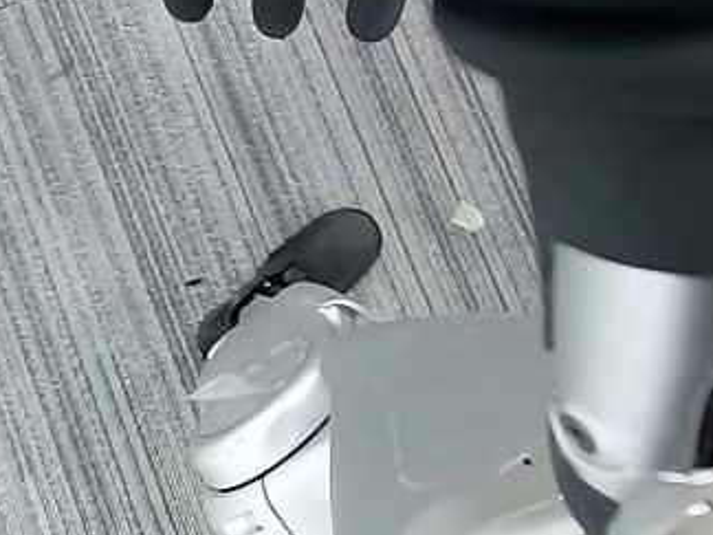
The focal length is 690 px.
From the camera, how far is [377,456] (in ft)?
0.716

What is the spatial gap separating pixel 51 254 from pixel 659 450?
1.871 feet

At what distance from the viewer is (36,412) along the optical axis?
56.9 centimetres

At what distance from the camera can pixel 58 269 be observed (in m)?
0.571

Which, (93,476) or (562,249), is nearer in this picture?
(562,249)

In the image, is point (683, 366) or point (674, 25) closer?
point (674, 25)

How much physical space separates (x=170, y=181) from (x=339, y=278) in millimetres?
171

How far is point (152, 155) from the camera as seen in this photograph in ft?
1.914

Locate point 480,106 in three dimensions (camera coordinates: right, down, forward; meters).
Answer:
(0.107, -0.143, 0.624)

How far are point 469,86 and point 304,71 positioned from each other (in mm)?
146

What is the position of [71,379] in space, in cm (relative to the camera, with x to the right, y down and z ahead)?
(-24.6, 9.8, 57.4)

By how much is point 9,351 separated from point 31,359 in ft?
0.069

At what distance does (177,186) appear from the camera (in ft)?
1.924

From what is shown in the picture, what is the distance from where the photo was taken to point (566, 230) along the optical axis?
7.0 cm

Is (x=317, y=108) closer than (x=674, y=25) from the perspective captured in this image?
No

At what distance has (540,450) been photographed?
0.172 metres

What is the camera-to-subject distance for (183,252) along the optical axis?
1.928ft

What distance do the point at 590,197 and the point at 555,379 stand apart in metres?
0.029

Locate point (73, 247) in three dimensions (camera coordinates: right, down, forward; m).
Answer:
(-0.247, -0.016, 0.573)

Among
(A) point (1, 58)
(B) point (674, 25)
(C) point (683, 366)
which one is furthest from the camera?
(A) point (1, 58)

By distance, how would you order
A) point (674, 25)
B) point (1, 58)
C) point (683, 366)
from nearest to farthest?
point (674, 25)
point (683, 366)
point (1, 58)

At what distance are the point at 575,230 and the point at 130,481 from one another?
586 mm

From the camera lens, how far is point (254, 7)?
177 mm
